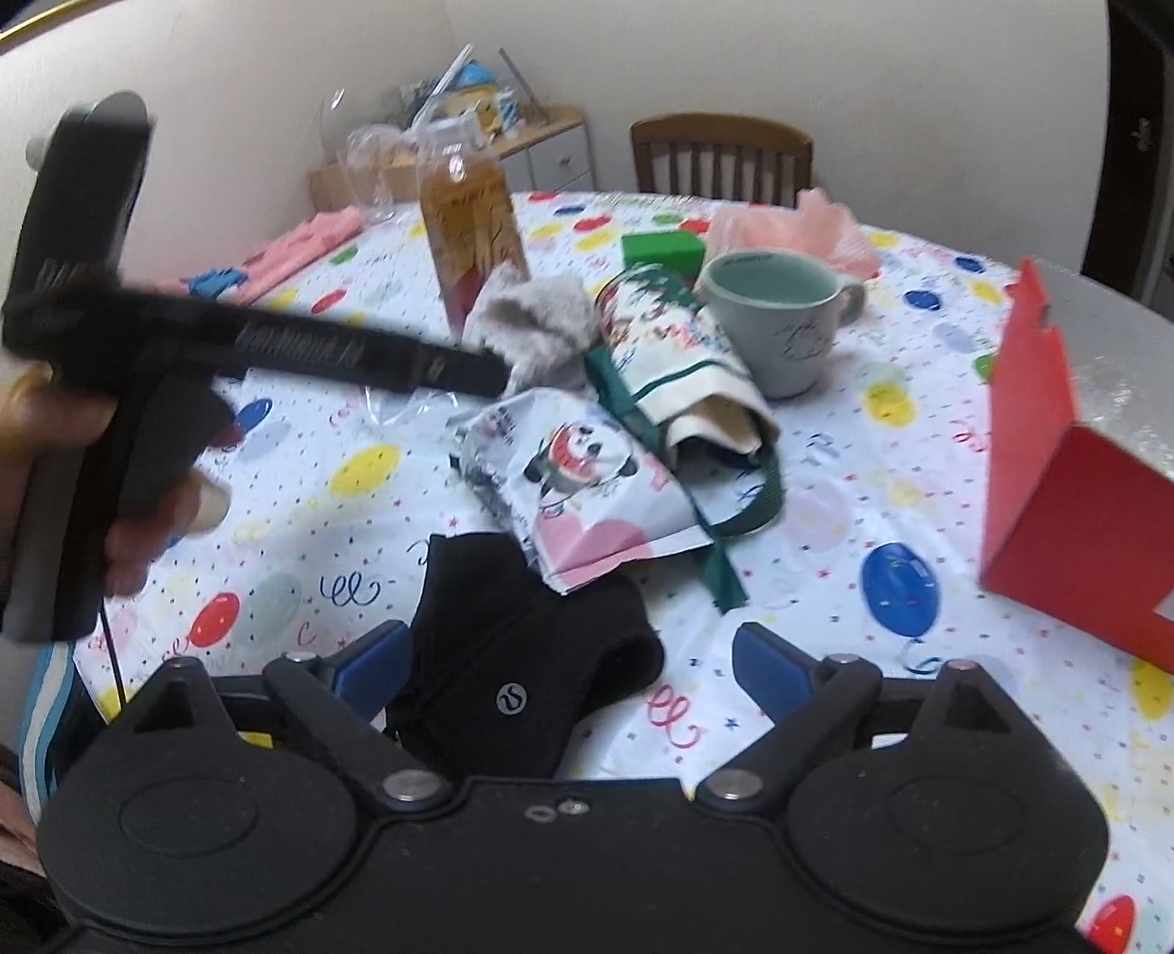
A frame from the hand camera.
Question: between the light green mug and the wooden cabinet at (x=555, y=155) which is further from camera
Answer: That would be the wooden cabinet.

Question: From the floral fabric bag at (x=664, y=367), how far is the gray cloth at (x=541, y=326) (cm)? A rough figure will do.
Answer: 9 cm or so.

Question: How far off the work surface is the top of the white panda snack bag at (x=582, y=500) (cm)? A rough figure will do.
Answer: It reaches 5 cm.

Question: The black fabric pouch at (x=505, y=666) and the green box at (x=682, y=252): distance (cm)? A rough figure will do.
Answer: About 34 cm, straight-line.

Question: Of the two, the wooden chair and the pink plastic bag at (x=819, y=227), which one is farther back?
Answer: That's the wooden chair.

